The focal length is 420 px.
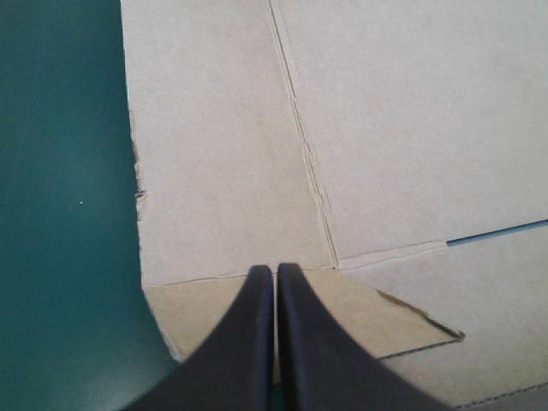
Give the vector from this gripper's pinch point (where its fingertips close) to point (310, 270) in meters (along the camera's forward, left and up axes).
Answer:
(0.112, -0.020, -0.016)

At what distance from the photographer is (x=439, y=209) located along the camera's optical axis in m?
0.239

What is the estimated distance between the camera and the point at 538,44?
27.3cm

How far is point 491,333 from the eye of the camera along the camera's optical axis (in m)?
0.221

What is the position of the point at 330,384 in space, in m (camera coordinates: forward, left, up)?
(0.064, -0.009, -0.030)

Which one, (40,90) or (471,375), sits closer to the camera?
(471,375)

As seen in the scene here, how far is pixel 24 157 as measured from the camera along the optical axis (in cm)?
27.7

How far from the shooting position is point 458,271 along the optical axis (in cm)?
23.1

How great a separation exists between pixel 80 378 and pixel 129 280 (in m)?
0.053

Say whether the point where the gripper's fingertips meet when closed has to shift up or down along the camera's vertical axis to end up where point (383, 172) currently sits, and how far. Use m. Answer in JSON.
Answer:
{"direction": "up", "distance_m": 0.039}

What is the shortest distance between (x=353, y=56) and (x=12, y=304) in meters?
0.256

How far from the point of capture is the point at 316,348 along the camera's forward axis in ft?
0.249

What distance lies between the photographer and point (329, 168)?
255 millimetres

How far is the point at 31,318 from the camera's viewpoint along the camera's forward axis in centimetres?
23.7

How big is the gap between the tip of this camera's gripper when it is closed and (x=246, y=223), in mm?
126

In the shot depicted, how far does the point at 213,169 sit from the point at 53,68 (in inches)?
5.78

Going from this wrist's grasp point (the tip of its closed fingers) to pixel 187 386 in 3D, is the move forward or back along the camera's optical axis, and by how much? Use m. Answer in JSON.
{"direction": "back", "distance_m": 0.056}

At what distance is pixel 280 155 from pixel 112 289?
124mm

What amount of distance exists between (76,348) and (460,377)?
20.0 cm

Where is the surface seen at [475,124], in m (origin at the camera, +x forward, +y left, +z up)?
(0.256, -0.123, 0.036)

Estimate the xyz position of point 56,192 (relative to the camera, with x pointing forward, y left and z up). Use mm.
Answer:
(266, 133, -5)

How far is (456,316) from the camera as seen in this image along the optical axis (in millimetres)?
225

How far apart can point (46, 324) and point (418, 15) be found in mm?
300
